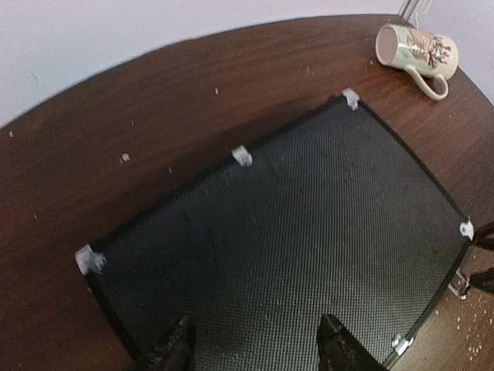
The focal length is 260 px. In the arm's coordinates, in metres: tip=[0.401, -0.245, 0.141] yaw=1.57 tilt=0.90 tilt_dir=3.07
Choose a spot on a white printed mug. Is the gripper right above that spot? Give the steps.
White printed mug: pixel (412, 50)
Going straight down, the gripper lands at: (246, 323)
Gap right in the picture ≈ 0.260 m
Gap up in the picture ≈ 0.359 m
Picture right, in the arm's axes = (cos(yaw), sin(yaw)) = (cos(1.57), sin(1.57)) = (0.001, 1.000)
Picture up, in the arm's axes = (-sin(yaw), cos(yaw)) = (-1.000, 0.001)
Move = gap right × picture right + gap up × picture up = 0.260 × (0.001, 1.000) + 0.359 × (-1.000, 0.001) = (-0.359, 0.260) m
Target = tip + move = (0.401, -0.245) + (-0.359, 0.260) = (0.042, 0.015) m
Length of the move = √((-0.359)² + 0.260²) = 0.443 m
Lined up (within 0.02 m)? 0.443 ≥ 0.02, so no
